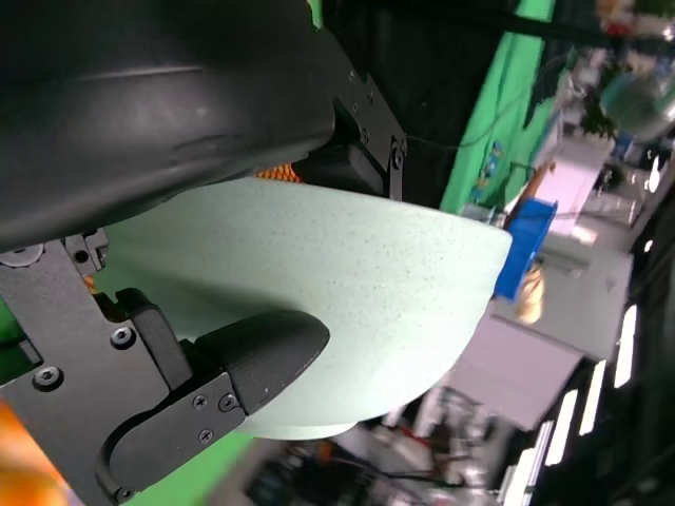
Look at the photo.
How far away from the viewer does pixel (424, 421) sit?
274.4 cm
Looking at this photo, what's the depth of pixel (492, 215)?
92.3 cm
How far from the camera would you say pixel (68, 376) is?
6.3 cm
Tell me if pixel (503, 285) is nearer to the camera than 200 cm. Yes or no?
Yes
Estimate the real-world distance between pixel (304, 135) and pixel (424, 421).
295.3 cm
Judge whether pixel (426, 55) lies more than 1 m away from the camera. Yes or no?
No
